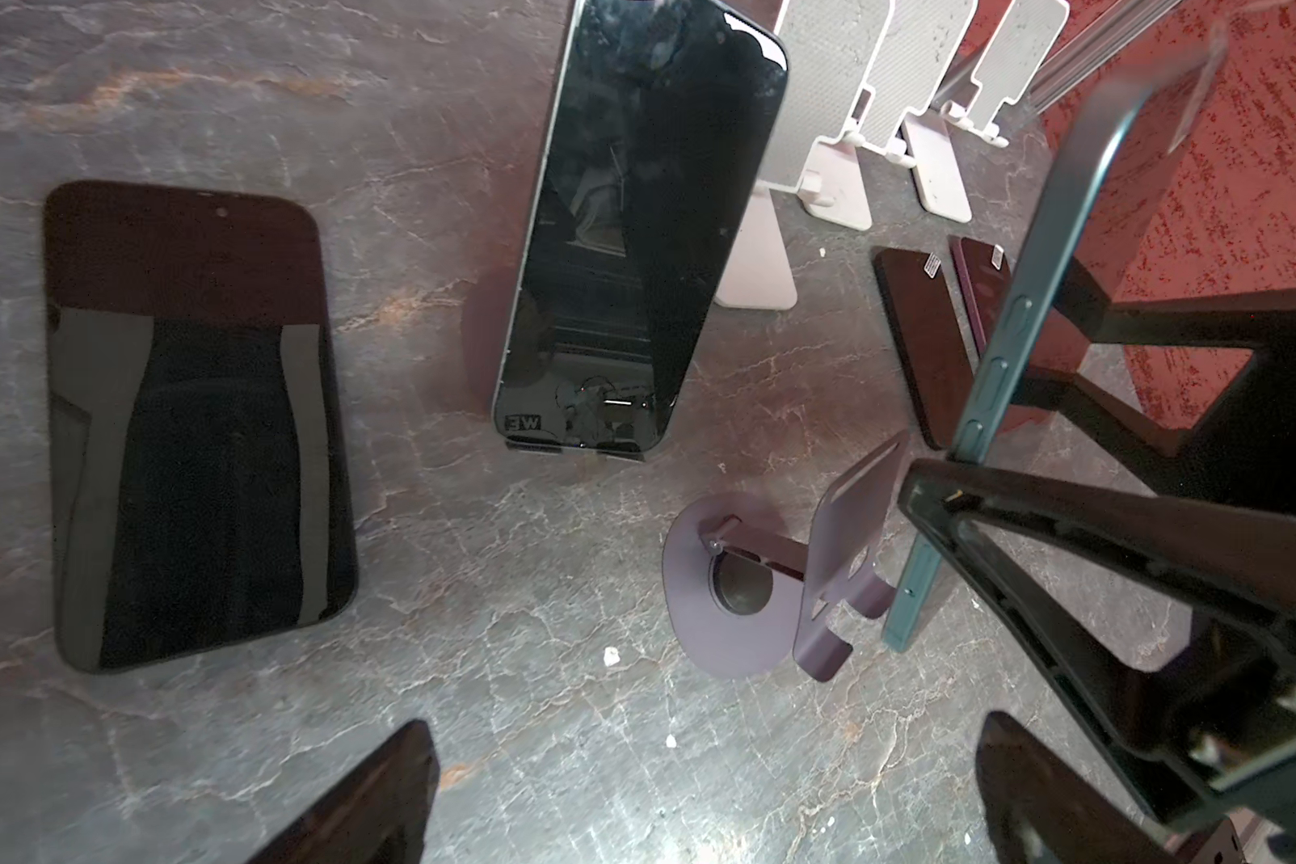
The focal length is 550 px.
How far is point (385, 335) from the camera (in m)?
0.22
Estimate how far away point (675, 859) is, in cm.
22.3
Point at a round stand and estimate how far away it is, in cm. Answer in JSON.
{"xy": [737, 646], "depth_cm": 26.5}
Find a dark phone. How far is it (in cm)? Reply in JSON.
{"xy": [198, 461], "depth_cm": 17.6}
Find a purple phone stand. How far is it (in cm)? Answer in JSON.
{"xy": [752, 588], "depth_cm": 27.1}
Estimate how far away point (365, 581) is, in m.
0.20
